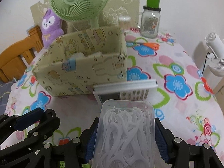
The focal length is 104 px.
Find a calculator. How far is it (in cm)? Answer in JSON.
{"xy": [126, 91], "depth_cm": 18.8}
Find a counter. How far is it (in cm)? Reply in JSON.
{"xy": [178, 59], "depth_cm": 31.1}
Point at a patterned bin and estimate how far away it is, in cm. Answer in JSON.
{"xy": [80, 67], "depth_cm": 15.4}
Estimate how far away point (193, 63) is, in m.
0.305
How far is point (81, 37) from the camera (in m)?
0.242
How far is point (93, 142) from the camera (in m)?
0.083
